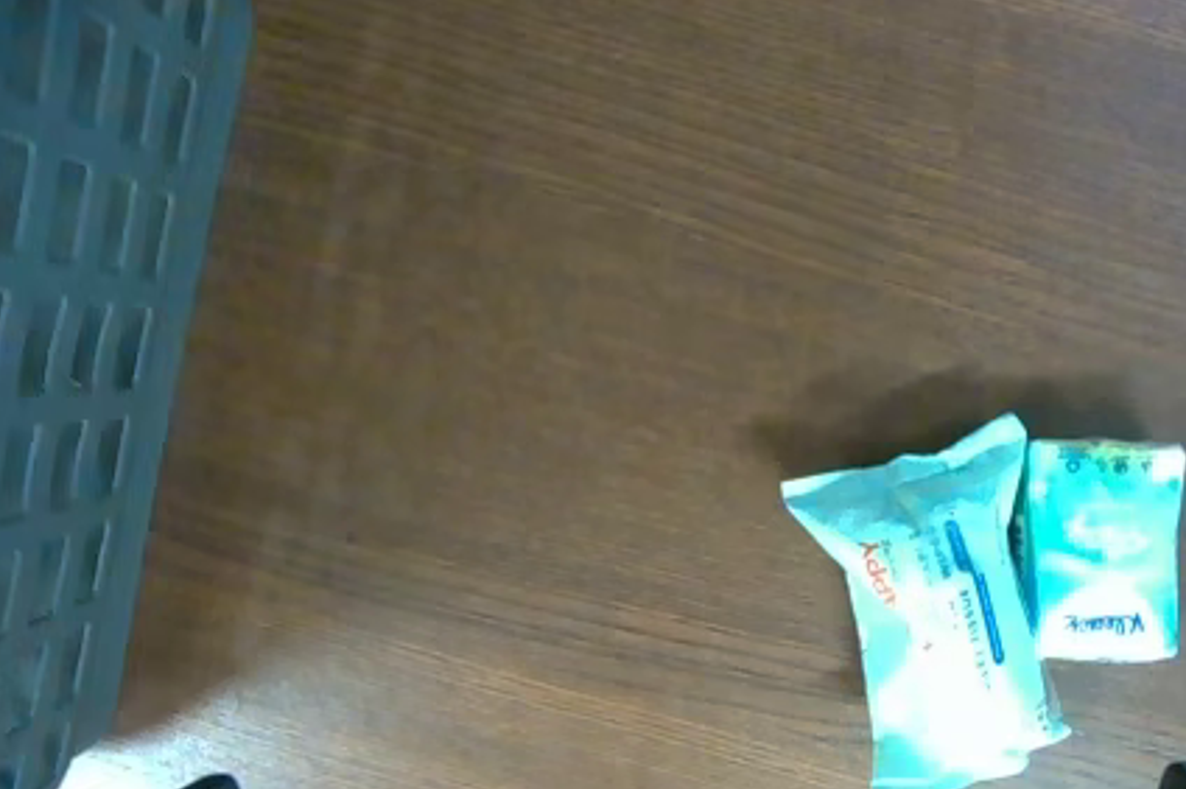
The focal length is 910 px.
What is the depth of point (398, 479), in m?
0.348
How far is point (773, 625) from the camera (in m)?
0.348
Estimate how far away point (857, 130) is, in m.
0.329
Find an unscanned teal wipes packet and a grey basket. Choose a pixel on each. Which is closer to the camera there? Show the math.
Unscanned teal wipes packet: pixel (907, 521), depth ≈ 30.9 cm
Grey basket: pixel (18, 110), depth ≈ 21.9 cm
Comparison: 21.9 < 30.9
Closer: grey basket
